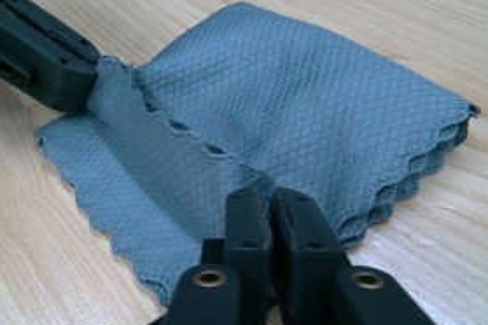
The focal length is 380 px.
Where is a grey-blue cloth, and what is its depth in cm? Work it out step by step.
Pixel: (264, 107)
Edges: (85, 210), (415, 73)
Span in the image = √((415 - 85)² + (210 - 73)²) = 357 px
Actual span ≈ 11.8 cm
Depth = focal length × actual span / span in the image = 380 × 11.8 / 357 = 12.6 cm
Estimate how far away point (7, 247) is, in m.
0.135
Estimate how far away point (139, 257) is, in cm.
11.2
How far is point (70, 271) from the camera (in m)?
0.126
